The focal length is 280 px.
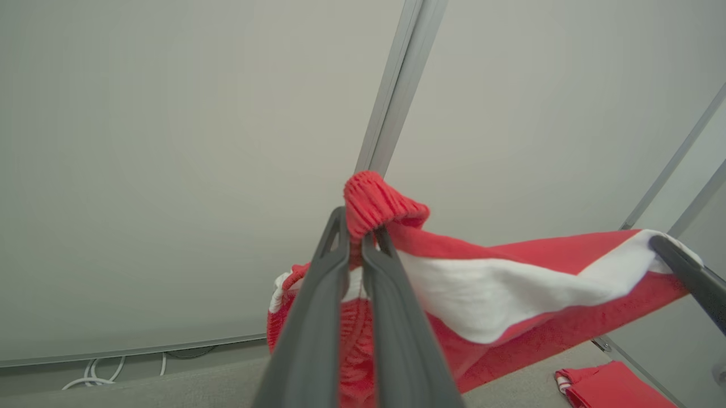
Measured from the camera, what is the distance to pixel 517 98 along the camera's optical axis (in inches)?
22.33

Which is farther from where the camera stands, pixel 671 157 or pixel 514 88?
pixel 671 157

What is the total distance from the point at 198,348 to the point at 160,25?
0.623m

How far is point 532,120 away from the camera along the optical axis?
0.607m

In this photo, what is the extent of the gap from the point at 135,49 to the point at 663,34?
103.7 cm

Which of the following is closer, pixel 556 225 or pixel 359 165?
pixel 359 165

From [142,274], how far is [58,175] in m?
0.205

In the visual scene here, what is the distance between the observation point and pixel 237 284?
55.7 cm

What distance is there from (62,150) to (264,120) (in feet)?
0.889

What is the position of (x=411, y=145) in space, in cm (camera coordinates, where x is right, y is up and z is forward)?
(9.5, 9.5, 54.4)

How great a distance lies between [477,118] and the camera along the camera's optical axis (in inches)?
22.07

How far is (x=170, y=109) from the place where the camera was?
0.384m

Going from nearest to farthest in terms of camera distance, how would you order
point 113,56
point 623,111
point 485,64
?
point 113,56, point 485,64, point 623,111

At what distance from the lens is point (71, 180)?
378 mm

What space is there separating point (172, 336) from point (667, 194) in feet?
4.785

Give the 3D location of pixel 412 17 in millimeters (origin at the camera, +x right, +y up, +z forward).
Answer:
(79, 282, 440)

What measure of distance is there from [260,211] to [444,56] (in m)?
0.425

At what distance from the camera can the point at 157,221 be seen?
448 mm

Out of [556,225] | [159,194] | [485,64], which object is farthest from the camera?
[556,225]

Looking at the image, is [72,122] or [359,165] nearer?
[72,122]

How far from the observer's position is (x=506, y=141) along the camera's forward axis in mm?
612

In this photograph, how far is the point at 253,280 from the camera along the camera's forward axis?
0.567 metres

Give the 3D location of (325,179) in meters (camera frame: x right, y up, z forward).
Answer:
(-0.069, 0.028, 0.518)
